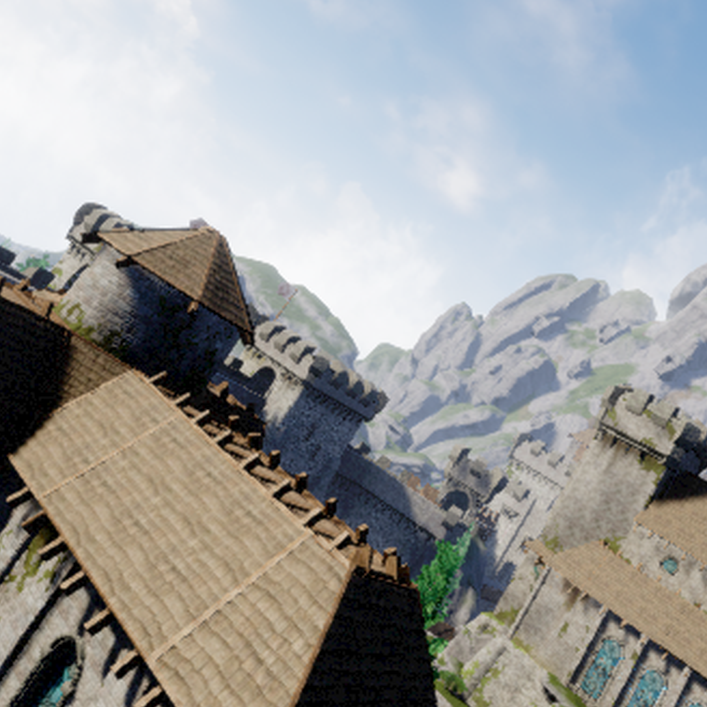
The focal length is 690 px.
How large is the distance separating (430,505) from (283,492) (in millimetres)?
58692

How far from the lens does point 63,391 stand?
21440 millimetres

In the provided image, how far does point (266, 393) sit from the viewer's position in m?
66.0

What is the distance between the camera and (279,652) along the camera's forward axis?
14035 millimetres

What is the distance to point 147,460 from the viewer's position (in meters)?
18.9

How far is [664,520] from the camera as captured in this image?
49.1 meters

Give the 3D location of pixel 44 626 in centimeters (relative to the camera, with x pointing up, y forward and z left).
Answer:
(-600, 1736, 674)

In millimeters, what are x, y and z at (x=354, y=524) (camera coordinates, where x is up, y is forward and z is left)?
(-17684, 75591, -801)

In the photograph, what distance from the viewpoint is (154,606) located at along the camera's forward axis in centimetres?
1541

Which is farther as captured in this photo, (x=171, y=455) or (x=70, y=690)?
(x=171, y=455)

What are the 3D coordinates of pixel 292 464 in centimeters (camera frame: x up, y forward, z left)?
(-995, 6683, 509)

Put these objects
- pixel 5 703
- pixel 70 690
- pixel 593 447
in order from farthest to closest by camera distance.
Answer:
pixel 593 447
pixel 5 703
pixel 70 690

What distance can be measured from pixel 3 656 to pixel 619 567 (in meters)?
41.2

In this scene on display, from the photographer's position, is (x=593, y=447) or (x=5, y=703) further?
(x=593, y=447)

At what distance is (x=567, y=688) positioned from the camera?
150ft

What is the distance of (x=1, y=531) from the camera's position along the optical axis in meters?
19.7

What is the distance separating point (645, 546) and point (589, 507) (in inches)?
197

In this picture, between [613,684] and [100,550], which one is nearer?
[100,550]

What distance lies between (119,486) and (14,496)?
270cm

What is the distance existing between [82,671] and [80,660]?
22cm

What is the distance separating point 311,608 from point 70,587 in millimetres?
5540

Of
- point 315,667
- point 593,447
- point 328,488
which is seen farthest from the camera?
point 328,488

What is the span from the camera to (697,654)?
42360mm
